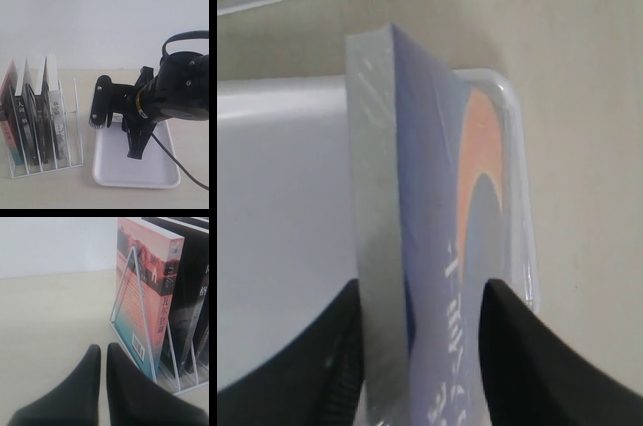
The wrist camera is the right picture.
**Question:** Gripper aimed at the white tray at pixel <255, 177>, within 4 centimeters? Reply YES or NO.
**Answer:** NO.

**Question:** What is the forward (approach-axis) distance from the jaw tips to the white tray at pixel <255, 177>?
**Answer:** 9.9 centimeters.

